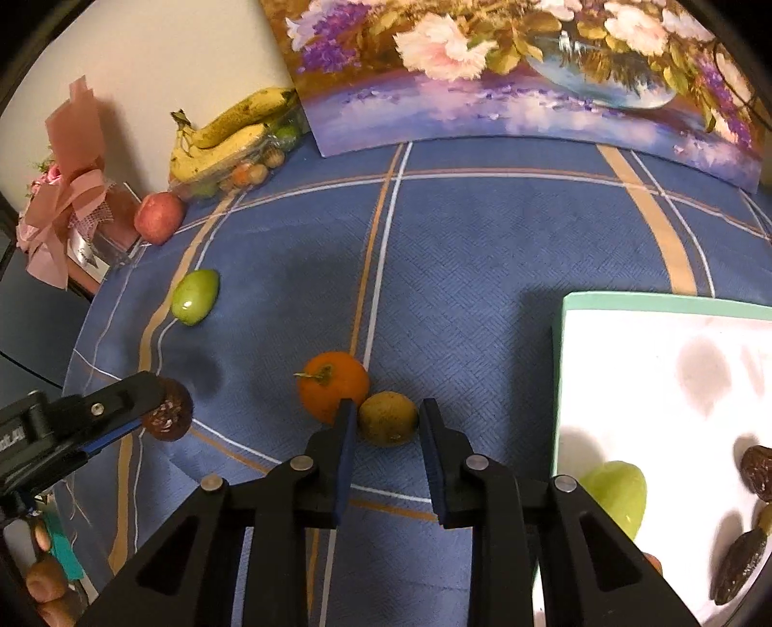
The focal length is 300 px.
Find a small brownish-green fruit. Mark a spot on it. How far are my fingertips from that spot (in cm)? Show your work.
Where the fingertips would meet: at (387, 412), depth ≈ 12.9 cm
Small brownish-green fruit: at (389, 417), depth ≈ 12.0 cm
Ahead = object depth - fingertip depth = 12.0 - 12.9 = -0.9 cm
Right of the fingertips ≈ 0.1 cm
Down from the fingertips ≈ -0.1 cm
Distance = sqrt(ahead^2 + right^2 + down^2) = sqrt((-0.9)^2 + 0.1^2 + (-0.1)^2) = 0.9 cm
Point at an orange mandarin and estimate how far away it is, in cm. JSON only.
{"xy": [332, 387], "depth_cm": 13.1}
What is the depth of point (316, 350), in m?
0.17
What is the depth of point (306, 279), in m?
0.20
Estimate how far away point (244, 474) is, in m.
0.15
